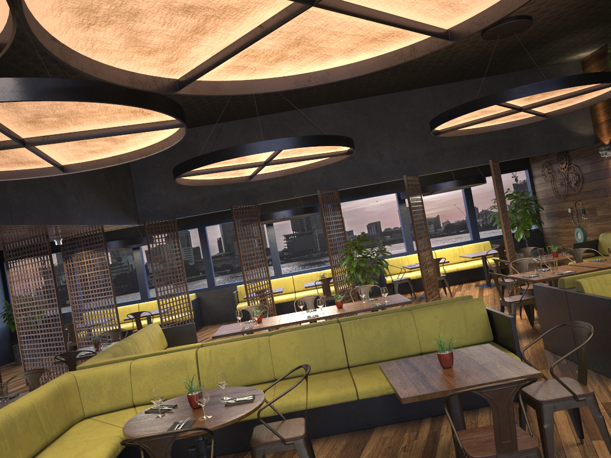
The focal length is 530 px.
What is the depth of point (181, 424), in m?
3.467
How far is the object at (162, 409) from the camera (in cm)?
396.5
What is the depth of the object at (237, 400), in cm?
381.9
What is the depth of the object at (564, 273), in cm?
707.7
